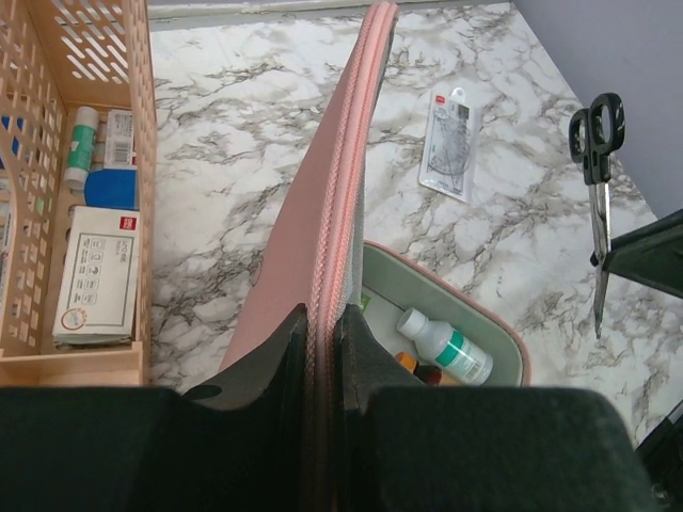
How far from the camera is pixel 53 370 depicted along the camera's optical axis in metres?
0.31

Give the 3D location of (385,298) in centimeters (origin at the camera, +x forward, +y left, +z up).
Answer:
(44.7, -4.3, -3.9)

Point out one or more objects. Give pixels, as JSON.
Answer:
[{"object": "clear flat packet", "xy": [448, 144]}]

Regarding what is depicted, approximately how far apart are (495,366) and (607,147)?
0.896 feet

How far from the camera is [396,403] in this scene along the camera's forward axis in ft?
0.11

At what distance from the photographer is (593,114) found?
0.24 meters

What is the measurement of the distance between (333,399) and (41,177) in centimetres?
34.9

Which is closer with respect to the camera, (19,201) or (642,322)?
(19,201)

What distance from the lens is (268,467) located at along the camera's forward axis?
0.06m

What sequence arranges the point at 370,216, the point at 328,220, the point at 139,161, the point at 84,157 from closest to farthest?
the point at 328,220
the point at 139,161
the point at 84,157
the point at 370,216

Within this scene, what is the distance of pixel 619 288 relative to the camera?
1.997ft

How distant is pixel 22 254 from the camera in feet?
1.01

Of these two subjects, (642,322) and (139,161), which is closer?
(139,161)

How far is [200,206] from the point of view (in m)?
0.43

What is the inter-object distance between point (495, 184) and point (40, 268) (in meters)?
0.54

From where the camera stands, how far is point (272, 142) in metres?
0.49

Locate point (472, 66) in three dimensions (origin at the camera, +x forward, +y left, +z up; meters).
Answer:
(0.668, -0.204, 0.314)

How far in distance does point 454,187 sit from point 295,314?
475mm
